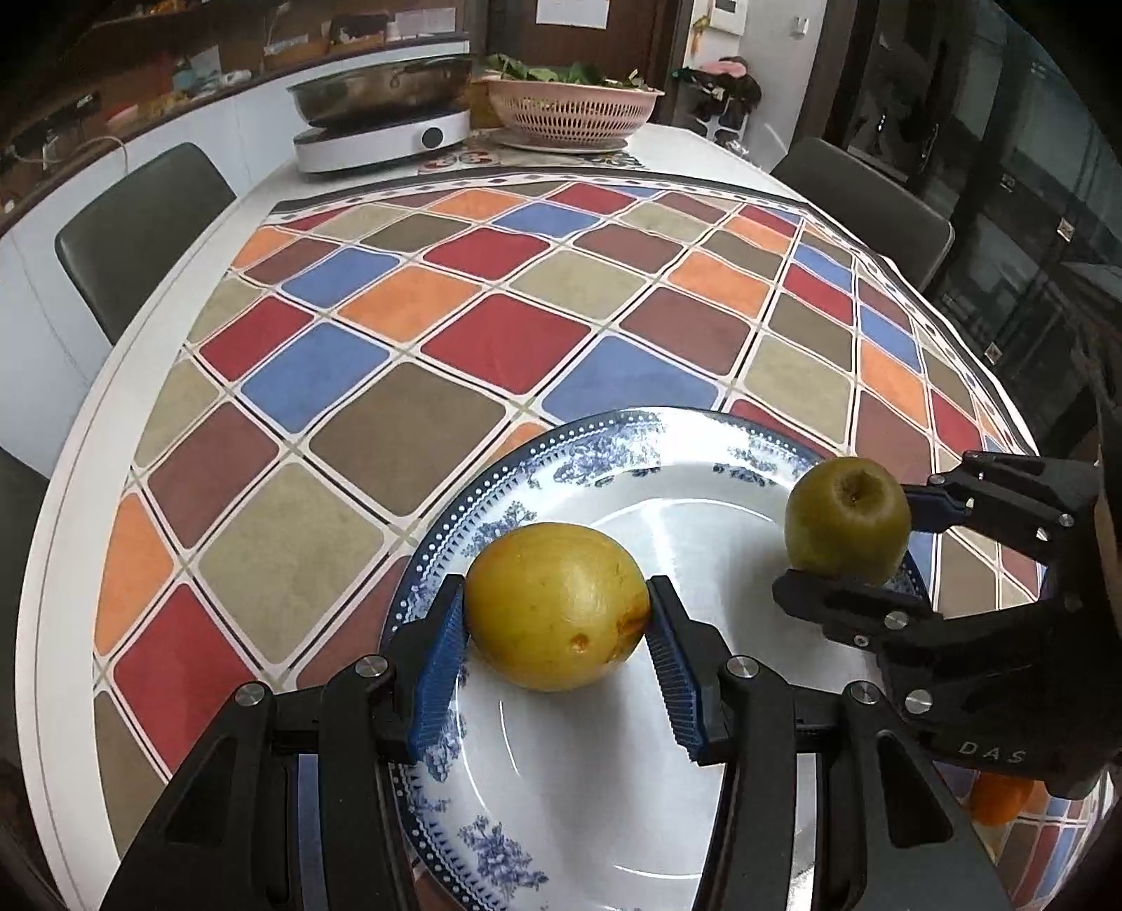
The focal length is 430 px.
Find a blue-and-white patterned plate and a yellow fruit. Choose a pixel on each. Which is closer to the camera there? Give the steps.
Blue-and-white patterned plate: pixel (617, 448), depth ≈ 16.8 cm
Yellow fruit: pixel (557, 605), depth ≈ 9.1 cm
Depths: 9.1 < 16.8
Answer: yellow fruit
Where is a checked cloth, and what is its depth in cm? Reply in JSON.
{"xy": [491, 316], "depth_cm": 22.8}
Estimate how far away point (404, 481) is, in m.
0.166
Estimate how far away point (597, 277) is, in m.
0.259
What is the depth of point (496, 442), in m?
0.179
